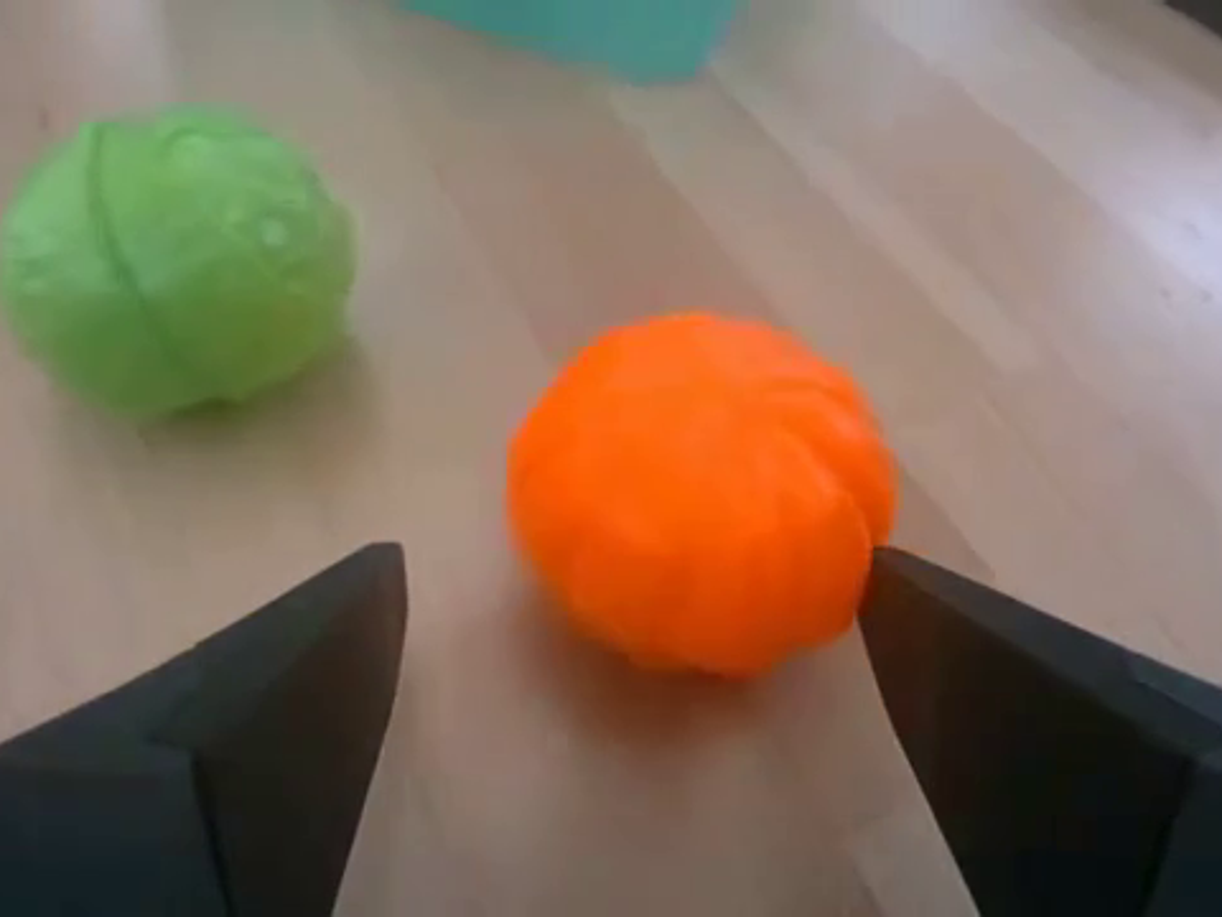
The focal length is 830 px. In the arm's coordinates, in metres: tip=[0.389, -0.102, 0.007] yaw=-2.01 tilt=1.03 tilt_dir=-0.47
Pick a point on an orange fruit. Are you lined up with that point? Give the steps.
Orange fruit: pixel (701, 490)
Where the gripper would land if lowered straight down: (645, 591)
Offset right in the image ~ 0.005 m
Offset up in the image ~ 0.003 m
Image right, in the arm's axes = (cos(yaw), sin(yaw)) = (cos(-2.01), sin(-2.01)) = (-0.425, -0.905)
Image up, in the arm's axes = (-sin(yaw), cos(yaw)) = (0.905, -0.425)
Move = offset right * image right + offset up * image up = 0.005 * (-0.425, -0.905) + 0.003 * (0.905, -0.425) = (0.001, -0.006) m
New position = tip + move = (0.389, -0.102) + (0.001, -0.006) = (0.390, -0.108) m
Length of the move = sqrt(0.001**2 + (-0.006)**2) = 0.006 m
Lined up (within 0.02 m)? 0.006 < 0.02, so yes
